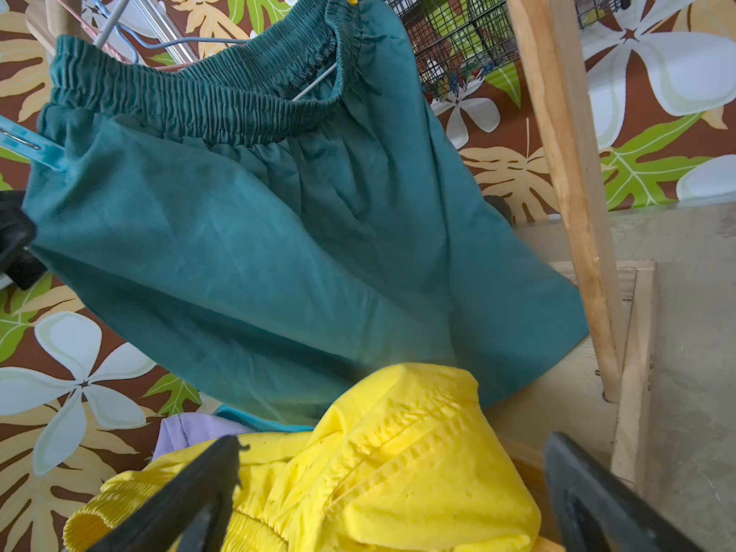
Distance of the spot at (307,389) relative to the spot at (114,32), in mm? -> About 862 millimetres, straight-line.
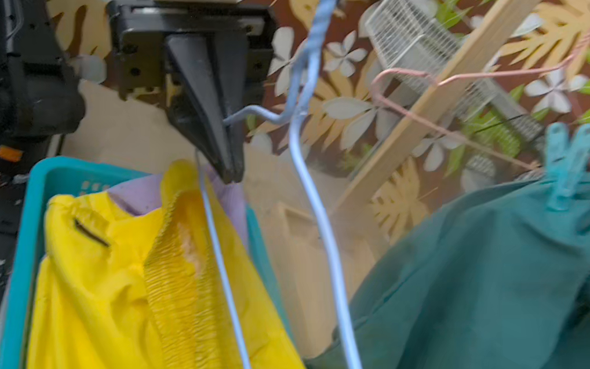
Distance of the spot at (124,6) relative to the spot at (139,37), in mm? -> About 20 millimetres, straight-line.
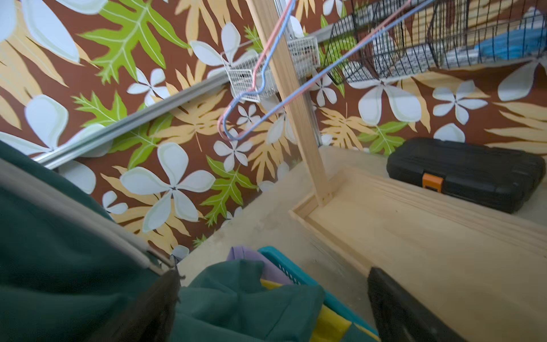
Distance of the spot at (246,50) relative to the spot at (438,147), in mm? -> About 625 millimetres, straight-line.
